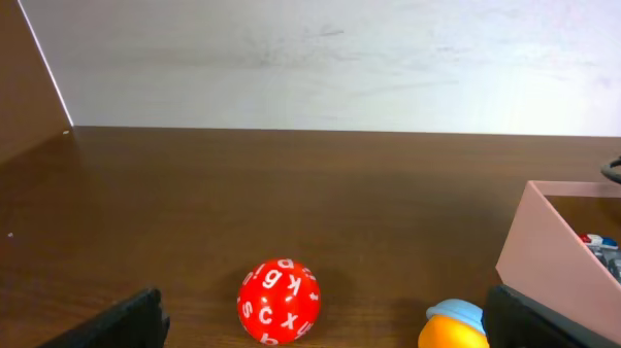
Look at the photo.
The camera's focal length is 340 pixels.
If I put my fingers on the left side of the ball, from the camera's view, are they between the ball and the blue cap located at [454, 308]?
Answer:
No.
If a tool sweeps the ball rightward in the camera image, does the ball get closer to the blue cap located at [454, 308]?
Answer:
Yes.
